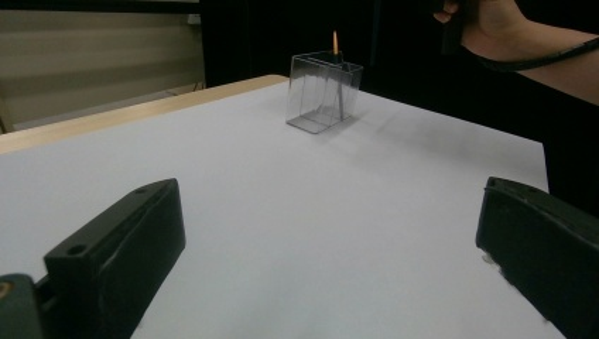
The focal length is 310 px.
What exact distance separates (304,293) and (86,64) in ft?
5.211

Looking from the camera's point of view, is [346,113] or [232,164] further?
[346,113]

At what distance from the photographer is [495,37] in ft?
1.269

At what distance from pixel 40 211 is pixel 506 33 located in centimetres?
53.1

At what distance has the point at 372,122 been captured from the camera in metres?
0.529

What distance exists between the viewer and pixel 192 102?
1.825 feet

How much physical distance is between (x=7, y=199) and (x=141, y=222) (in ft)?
0.948

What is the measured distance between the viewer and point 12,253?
8.52 inches

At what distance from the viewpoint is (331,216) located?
11.71 inches

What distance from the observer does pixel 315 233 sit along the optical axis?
0.900 ft

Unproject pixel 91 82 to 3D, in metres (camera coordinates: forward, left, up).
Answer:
(1.405, 0.966, 0.404)

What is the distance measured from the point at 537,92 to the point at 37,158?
1040 millimetres

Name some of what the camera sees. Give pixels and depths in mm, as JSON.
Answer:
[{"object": "box", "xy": [315, 106], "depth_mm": 438}]

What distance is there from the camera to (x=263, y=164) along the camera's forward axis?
0.363m

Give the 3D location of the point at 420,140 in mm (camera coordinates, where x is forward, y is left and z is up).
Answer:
(487, -191, 47)

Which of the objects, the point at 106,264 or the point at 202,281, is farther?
the point at 202,281

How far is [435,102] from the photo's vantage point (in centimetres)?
97.8

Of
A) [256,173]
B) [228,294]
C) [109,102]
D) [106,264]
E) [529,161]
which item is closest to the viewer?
[106,264]
